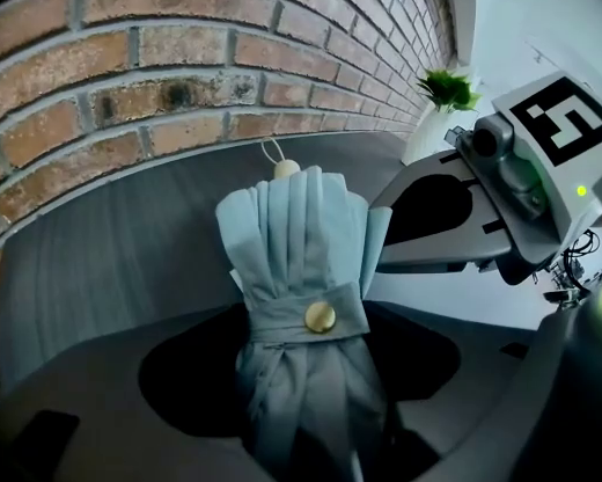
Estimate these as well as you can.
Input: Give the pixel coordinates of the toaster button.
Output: not in this picture
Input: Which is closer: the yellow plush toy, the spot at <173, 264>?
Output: not visible
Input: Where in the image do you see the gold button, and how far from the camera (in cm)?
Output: <320, 318>, 8.5 cm
